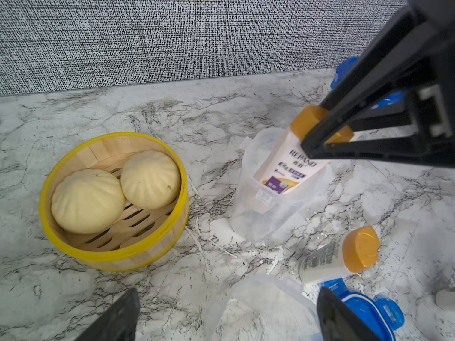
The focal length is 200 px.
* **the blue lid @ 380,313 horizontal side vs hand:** right
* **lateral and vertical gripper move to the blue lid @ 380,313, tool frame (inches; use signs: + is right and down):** (8, 6)
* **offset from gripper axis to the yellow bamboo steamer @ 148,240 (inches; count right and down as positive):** (-3, 2)
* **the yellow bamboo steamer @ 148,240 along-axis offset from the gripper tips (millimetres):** 100
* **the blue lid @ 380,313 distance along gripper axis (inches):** 4
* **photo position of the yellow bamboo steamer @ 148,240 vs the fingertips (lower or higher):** higher
